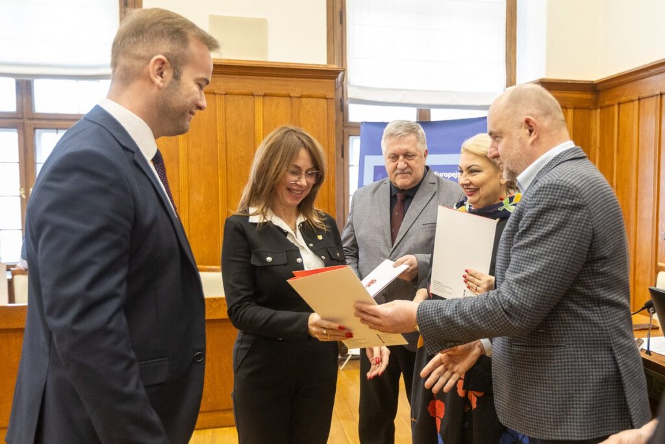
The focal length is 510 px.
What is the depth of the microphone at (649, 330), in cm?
199.7
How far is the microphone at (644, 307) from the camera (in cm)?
190.0
